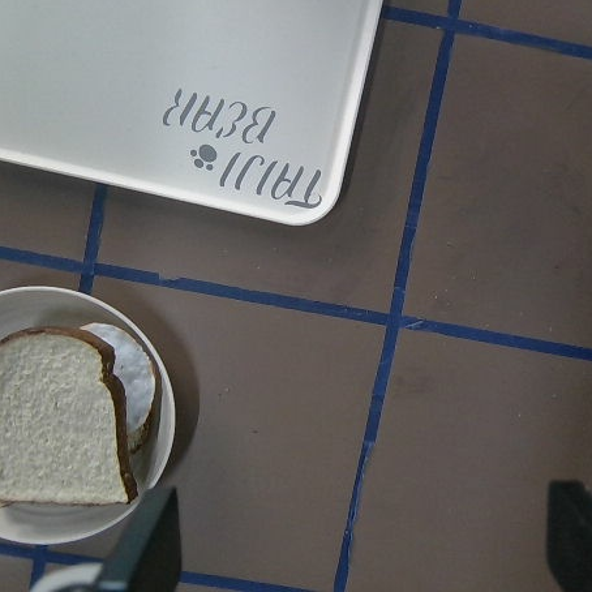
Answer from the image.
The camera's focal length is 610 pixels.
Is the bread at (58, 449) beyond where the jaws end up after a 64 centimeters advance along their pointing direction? No.
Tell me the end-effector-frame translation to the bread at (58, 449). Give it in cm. 20.0 centimeters left, 9.2 centimeters down, 26.7 centimeters forward.
